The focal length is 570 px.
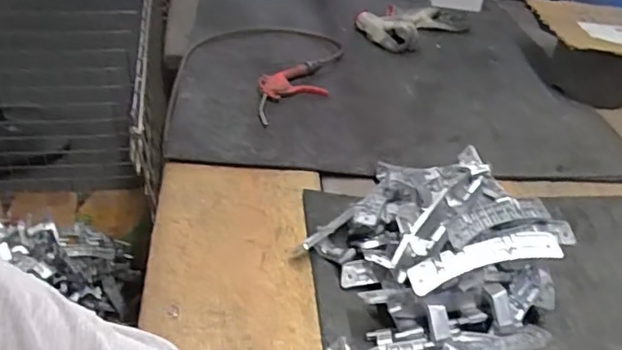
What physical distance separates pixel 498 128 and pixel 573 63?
0.784 feet

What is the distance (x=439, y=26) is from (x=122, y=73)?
844 mm

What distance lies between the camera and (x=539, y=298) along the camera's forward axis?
62.6 cm

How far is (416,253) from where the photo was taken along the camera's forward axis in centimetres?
60.4

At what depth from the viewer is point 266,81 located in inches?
40.97

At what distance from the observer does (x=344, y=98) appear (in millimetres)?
1078

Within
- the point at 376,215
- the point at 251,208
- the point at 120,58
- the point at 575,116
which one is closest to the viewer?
the point at 376,215

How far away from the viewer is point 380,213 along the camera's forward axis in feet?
2.365

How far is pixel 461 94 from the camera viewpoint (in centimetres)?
112.2

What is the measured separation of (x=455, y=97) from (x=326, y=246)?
0.535 meters

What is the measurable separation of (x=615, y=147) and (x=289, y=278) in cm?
63.5

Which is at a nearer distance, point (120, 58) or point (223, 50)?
point (223, 50)

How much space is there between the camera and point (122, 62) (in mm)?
1538

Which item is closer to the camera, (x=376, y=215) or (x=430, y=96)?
(x=376, y=215)

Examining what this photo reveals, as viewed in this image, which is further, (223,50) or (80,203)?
(80,203)

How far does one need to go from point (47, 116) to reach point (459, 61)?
118.0 centimetres

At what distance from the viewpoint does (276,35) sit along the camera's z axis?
50.98 inches

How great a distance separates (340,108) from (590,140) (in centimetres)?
44.0

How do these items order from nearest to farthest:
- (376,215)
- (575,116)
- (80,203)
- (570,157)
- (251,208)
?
(376,215), (251,208), (570,157), (575,116), (80,203)

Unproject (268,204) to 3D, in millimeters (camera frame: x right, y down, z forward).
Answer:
(-60, 42, 798)

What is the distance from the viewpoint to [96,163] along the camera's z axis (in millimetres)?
1695

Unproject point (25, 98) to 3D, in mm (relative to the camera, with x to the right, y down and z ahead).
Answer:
(-825, -221, 1640)

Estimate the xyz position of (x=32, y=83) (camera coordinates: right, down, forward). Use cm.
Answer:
(-78.9, -25.8, 160.7)
